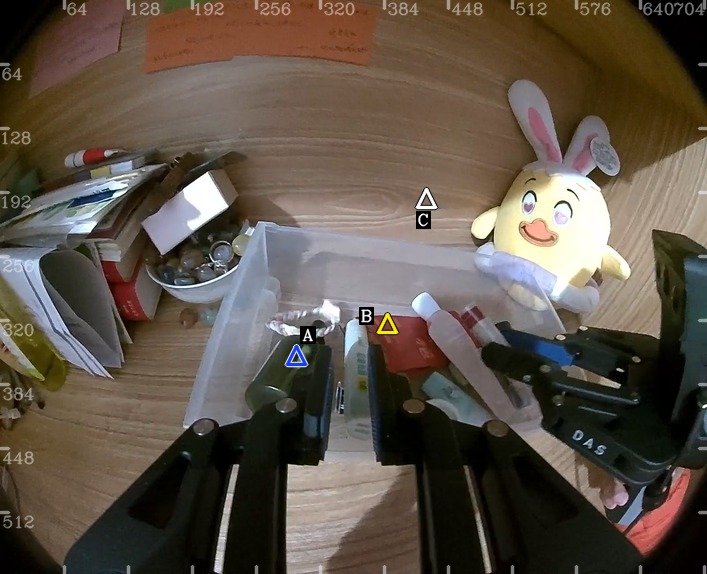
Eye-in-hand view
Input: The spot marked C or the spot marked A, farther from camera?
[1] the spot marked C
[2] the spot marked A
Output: 1
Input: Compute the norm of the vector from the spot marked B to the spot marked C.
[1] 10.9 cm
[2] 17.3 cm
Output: 2
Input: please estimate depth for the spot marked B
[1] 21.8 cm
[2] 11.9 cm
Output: 1
